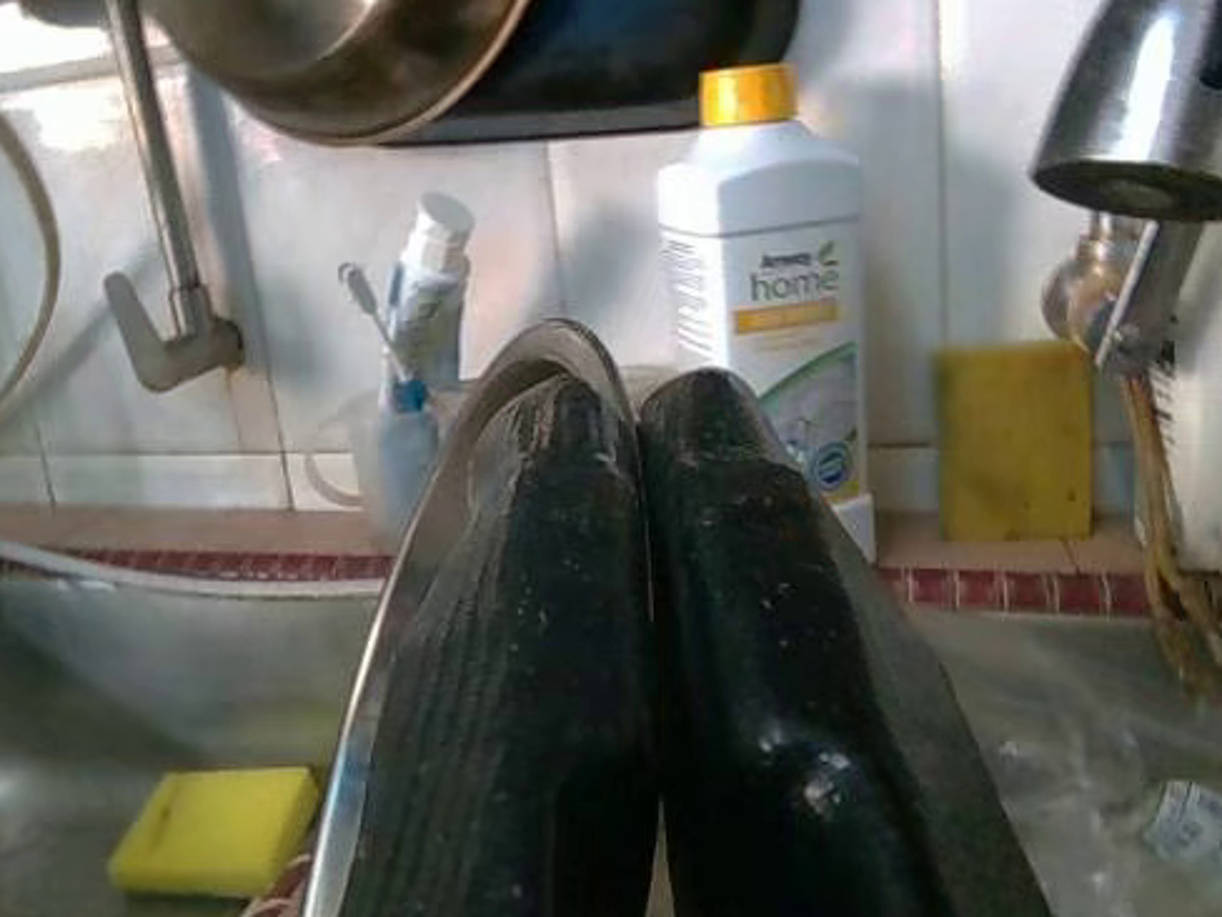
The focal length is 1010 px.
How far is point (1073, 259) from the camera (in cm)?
44.8
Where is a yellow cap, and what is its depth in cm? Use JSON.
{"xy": [734, 93], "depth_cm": 41.2}
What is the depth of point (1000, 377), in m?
0.448
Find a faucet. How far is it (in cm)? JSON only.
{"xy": [1165, 116], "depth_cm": 23.1}
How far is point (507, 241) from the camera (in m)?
0.535
